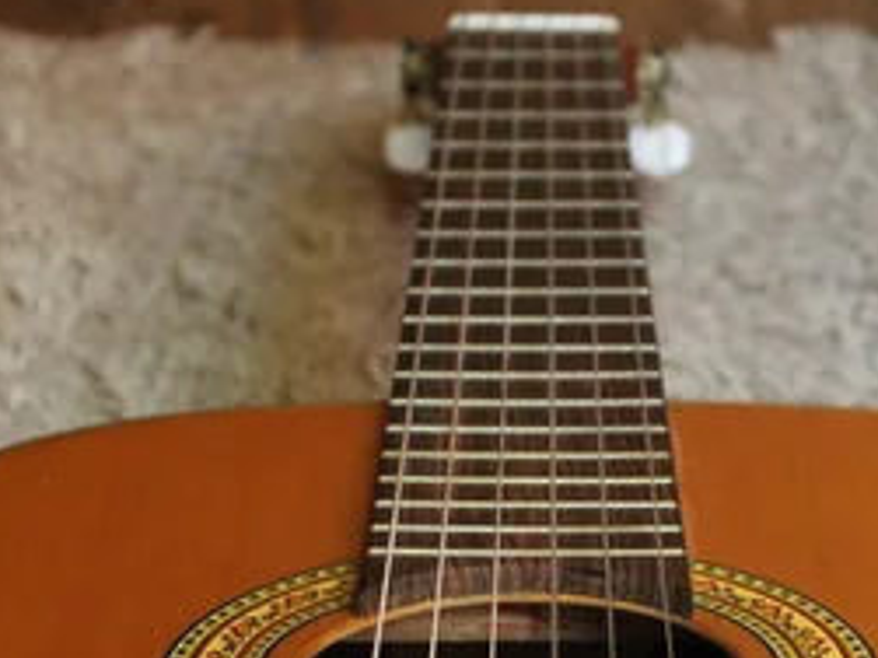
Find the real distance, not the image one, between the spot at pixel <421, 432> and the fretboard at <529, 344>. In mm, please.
54 millimetres
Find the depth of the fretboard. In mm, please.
946 millimetres
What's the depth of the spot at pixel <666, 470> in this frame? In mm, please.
888 millimetres
